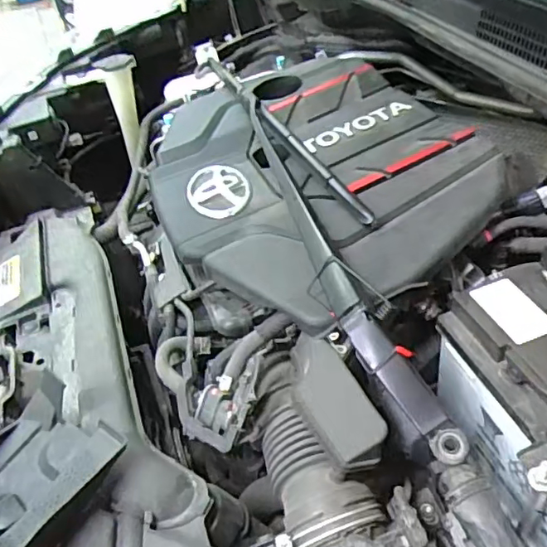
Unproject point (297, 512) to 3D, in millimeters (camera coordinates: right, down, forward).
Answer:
(21, 203, 472)

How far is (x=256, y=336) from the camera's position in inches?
21.86

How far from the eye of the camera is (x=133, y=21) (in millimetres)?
1051

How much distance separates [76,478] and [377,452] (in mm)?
262

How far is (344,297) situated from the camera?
1.702 feet

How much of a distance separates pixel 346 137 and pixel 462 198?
0.194 metres

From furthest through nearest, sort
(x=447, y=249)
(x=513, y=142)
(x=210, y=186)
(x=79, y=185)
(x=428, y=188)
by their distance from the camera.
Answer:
1. (x=79, y=185)
2. (x=513, y=142)
3. (x=210, y=186)
4. (x=428, y=188)
5. (x=447, y=249)

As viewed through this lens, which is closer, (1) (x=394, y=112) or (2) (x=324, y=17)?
(1) (x=394, y=112)

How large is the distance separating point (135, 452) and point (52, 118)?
638 mm

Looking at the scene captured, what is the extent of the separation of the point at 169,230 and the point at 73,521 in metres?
0.324

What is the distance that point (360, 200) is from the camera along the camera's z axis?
0.585 m

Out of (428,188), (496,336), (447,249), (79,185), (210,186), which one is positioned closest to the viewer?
(496,336)

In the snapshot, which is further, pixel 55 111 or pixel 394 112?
pixel 55 111

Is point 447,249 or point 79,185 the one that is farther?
point 79,185

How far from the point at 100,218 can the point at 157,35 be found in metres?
0.391

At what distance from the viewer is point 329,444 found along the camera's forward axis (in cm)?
46.7

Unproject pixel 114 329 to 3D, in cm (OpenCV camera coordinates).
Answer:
(-19.6, 6.9, 68.9)

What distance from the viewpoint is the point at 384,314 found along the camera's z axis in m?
0.475

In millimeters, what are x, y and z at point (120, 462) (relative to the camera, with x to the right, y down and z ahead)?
(-143, 176, 519)

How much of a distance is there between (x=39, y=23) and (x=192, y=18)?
31.5 centimetres

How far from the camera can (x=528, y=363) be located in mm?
451

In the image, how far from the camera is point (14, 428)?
0.546 metres

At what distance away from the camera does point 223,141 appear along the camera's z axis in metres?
0.748
